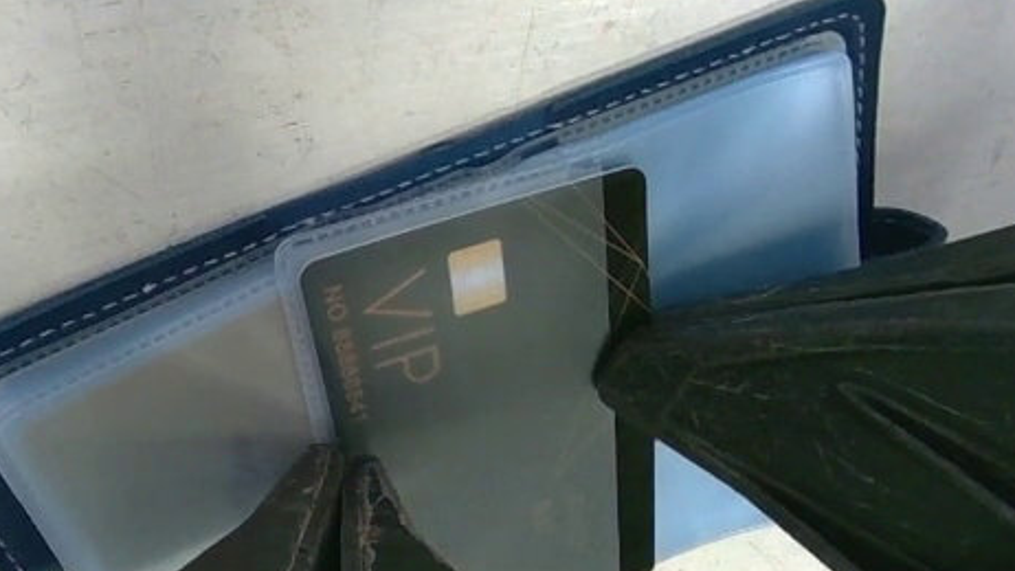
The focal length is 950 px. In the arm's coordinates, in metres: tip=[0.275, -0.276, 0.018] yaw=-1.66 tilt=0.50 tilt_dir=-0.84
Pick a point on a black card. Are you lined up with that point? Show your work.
Black card: pixel (466, 315)
Where the gripper would land: (322, 432)
Error right in the image ~ 0.021 m
Error up in the image ~ 0.022 m
Image right, in the arm's axes = (cos(yaw), sin(yaw)) = (cos(-1.66), sin(-1.66)) = (-0.089, -0.996)
Image up, in the arm's axes = (-sin(yaw), cos(yaw)) = (0.996, -0.089)
Move = error right * image right + error up * image up = 0.021 * (-0.089, -0.996) + 0.022 * (0.996, -0.089) = (0.020, -0.023) m
New position = tip + move = (0.275, -0.276) + (0.020, -0.023) = (0.295, -0.299) m
Distance to move = sqrt(0.020**2 + (-0.023)**2) = 0.030 m
Lined up (within 0.02 m)? 0.030 >= 0.02, so no
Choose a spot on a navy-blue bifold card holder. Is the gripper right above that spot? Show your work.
Navy-blue bifold card holder: pixel (104, 424)
Where the gripper would land: (322, 432)
Error right in the image ~ -0.034 m
Error up in the image ~ 0.013 m
Image right, in the arm's axes = (cos(yaw), sin(yaw)) = (cos(-1.66), sin(-1.66)) = (-0.089, -0.996)
Image up, in the arm's axes = (-sin(yaw), cos(yaw)) = (0.996, -0.089)
Move = error right * image right + error up * image up = -0.034 * (-0.089, -0.996) + 0.013 * (0.996, -0.089) = (0.016, 0.033) m
New position = tip + move = (0.275, -0.276) + (0.016, 0.033) = (0.291, -0.243) m
Distance to move = sqrt(0.016**2 + 0.033**2) = 0.037 m
Lined up (within 0.02 m)? 0.037 >= 0.02, so no
